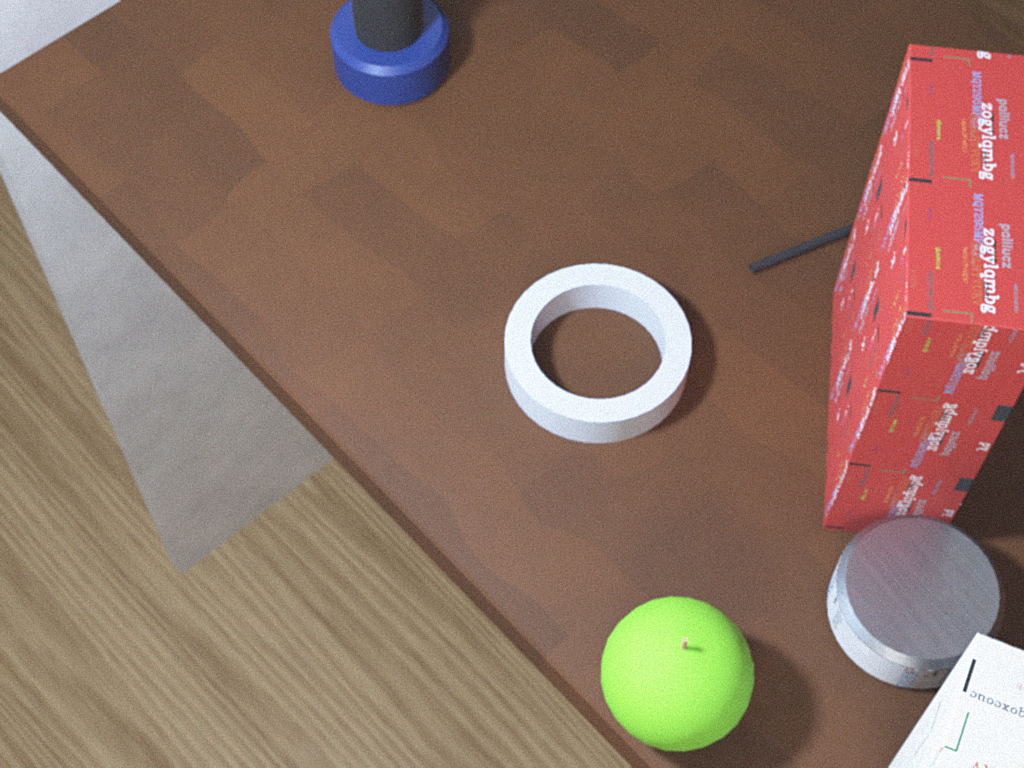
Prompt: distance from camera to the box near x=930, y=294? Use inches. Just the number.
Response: 27.2

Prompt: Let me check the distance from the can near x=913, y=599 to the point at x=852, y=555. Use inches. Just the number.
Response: 1.5

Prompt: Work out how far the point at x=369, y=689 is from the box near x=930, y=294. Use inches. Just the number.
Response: 40.6

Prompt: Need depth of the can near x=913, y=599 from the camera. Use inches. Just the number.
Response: 31.9

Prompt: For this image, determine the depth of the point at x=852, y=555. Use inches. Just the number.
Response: 32.3

